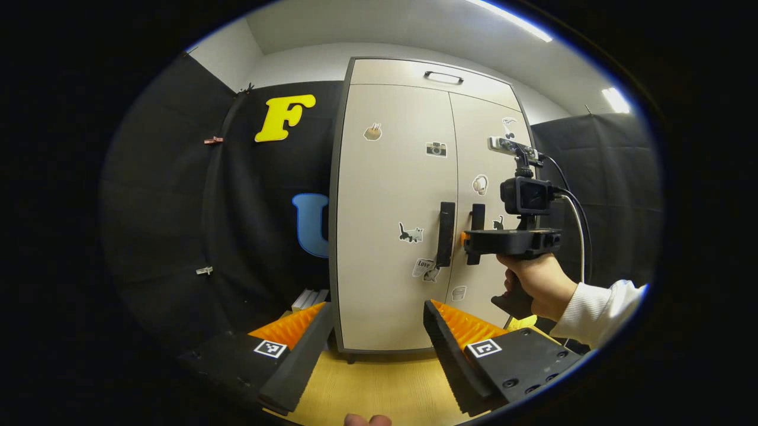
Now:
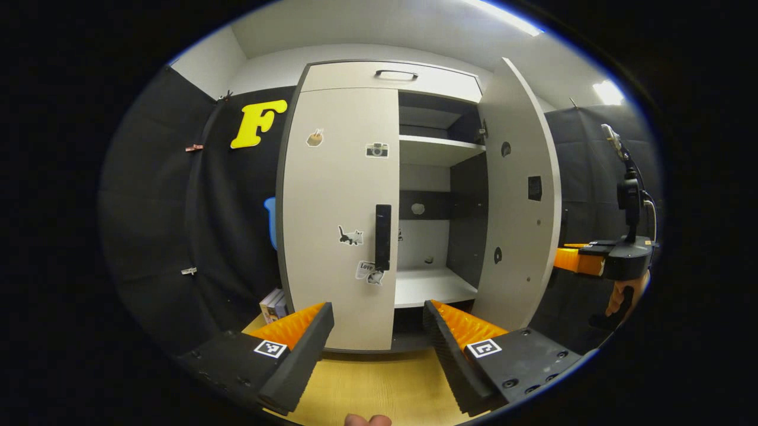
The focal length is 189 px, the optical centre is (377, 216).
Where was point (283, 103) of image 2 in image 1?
[311, 97]
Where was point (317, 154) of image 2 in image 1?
[376, 149]
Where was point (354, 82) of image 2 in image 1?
[404, 80]
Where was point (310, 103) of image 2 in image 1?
[362, 96]
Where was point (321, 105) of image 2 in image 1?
[374, 99]
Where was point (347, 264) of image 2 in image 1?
[405, 261]
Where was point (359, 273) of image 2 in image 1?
[416, 271]
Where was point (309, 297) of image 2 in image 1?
[356, 296]
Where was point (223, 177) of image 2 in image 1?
[246, 172]
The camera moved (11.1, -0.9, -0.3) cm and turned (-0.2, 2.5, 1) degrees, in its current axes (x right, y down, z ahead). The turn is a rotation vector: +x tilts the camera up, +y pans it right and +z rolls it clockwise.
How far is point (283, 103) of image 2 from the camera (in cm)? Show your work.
Match in image 1: (311, 97)
Lens distortion: too large to triangulate
Estimated depth ≈ 75.2 cm
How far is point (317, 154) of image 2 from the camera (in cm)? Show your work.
Match in image 1: (376, 149)
Lens distortion: too large to triangulate
Estimated depth ≈ 38.6 cm
